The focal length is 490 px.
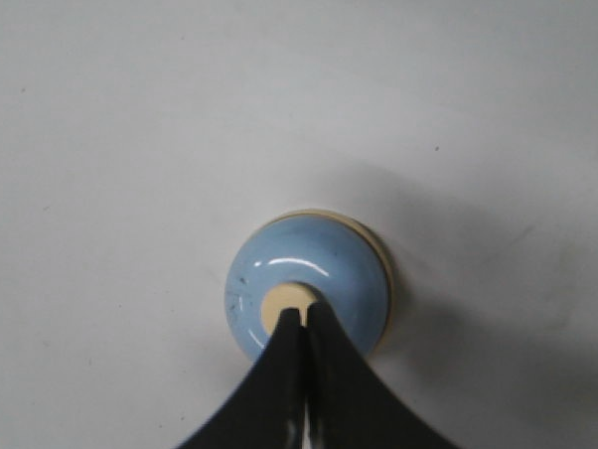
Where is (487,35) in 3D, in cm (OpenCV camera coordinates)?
(7.2, -7.2, 18.6)

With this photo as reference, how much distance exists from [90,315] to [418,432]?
18.3 cm

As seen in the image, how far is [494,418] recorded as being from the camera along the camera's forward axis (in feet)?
0.628

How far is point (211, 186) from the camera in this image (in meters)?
0.205

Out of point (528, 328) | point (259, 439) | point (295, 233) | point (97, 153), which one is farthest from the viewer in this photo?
point (97, 153)

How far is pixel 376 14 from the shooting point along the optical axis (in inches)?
7.57

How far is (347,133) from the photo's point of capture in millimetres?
196

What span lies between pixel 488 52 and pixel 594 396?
136 mm

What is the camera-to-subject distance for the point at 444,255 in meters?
0.192

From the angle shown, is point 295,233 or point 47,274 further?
point 47,274

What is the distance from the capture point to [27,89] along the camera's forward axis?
21.6 cm

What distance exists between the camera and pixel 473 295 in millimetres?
191

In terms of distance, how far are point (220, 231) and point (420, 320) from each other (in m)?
0.089

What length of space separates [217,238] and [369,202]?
0.213 ft

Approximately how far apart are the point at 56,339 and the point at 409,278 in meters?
0.155

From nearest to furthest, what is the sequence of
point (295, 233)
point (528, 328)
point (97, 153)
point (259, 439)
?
point (259, 439) < point (295, 233) < point (528, 328) < point (97, 153)

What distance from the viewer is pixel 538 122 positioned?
185 mm

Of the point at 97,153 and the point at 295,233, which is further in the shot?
the point at 97,153

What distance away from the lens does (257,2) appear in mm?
199

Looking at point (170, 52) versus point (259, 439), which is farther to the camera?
point (170, 52)

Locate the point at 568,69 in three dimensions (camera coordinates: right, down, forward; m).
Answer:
(0.101, -0.058, 0.182)

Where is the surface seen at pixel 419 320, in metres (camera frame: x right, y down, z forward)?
(0.048, 0.038, 0.195)

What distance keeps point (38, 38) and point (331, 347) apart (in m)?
0.201
